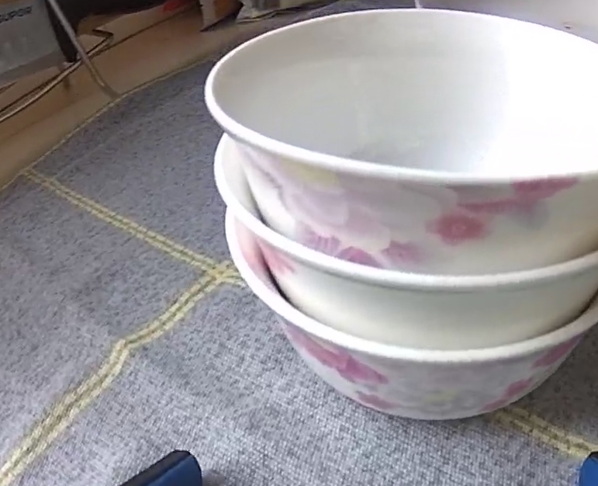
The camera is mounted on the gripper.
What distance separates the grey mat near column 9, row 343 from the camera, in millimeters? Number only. 198
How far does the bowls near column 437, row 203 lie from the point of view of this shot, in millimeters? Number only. 89
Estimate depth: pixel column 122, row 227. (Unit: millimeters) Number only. 246
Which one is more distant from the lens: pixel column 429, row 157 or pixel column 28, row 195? pixel column 28, row 195
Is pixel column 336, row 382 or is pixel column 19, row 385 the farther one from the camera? pixel column 19, row 385
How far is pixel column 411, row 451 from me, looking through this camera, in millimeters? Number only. 149
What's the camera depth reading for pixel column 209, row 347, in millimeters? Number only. 186
